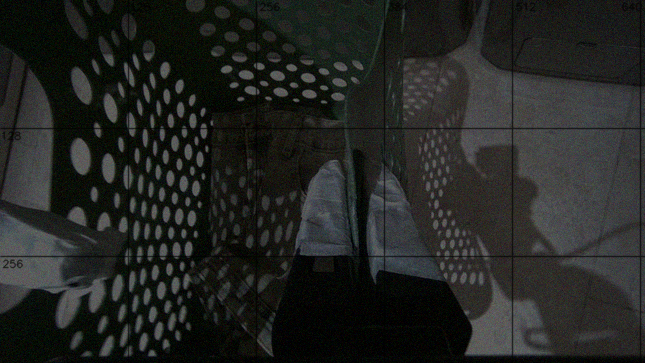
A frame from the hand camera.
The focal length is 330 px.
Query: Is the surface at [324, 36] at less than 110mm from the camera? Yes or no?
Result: no
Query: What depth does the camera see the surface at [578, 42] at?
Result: 387mm
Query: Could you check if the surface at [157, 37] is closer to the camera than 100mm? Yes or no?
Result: no
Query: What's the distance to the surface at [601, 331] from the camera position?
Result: 539mm
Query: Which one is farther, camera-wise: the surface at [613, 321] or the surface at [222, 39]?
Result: the surface at [613, 321]
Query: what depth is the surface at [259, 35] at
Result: 231mm
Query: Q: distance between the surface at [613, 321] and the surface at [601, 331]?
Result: 25mm
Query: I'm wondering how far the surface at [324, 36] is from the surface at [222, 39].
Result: 71mm
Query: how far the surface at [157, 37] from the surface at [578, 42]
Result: 458mm
